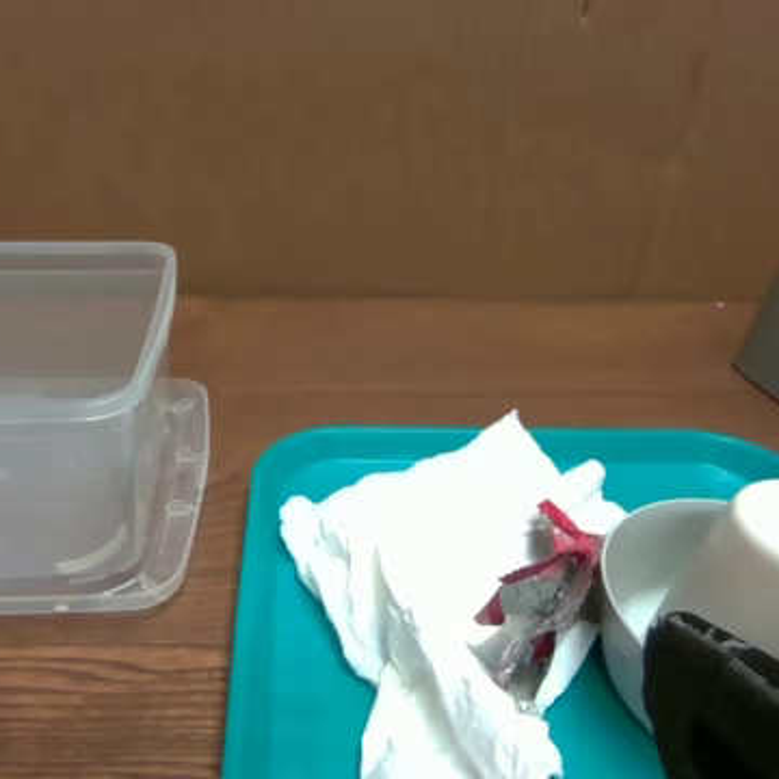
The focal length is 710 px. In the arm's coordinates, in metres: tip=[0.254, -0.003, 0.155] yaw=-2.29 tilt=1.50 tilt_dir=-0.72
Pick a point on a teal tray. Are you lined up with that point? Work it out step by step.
Teal tray: at (299, 695)
Going straight down, the gripper lands: below the image
Offset right in the image ~ 0.001 m
Offset up in the image ~ 0.110 m
Image right, in the arm's axes = (cos(yaw), sin(yaw)) = (cos(-2.29), sin(-2.29)) = (-0.659, -0.752)
Image up, in the arm's axes = (-sin(yaw), cos(yaw)) = (0.752, -0.659)
Move = offset right * image right + offset up * image up = 0.001 * (-0.659, -0.752) + 0.110 * (0.752, -0.659) = (0.082, -0.073) m
Target = tip + move = (0.254, -0.003) + (0.082, -0.073) = (0.336, -0.076) m
Length of the move = sqrt(0.082**2 + (-0.073)**2) = 0.110 m
Lined up (within 0.02 m)? 0.110 >= 0.02, so no
